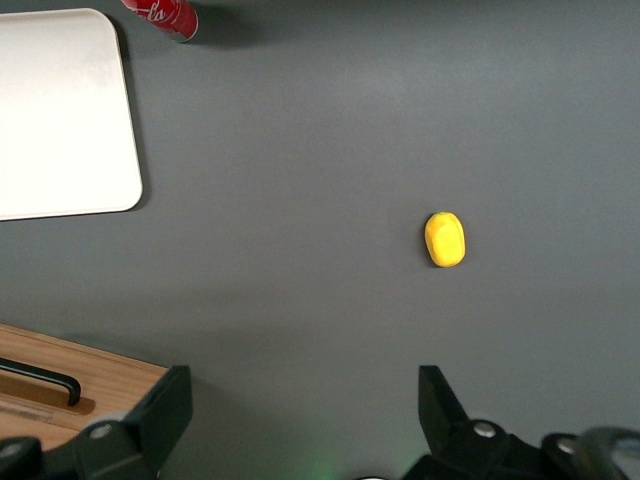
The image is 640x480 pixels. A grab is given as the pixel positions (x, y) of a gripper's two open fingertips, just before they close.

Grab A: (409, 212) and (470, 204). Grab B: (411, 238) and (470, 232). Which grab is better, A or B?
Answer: B

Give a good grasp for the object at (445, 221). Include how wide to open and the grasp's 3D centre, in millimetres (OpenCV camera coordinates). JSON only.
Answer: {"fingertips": [[417, 240], [465, 235]], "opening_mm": 70, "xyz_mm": [171, -4, 564]}

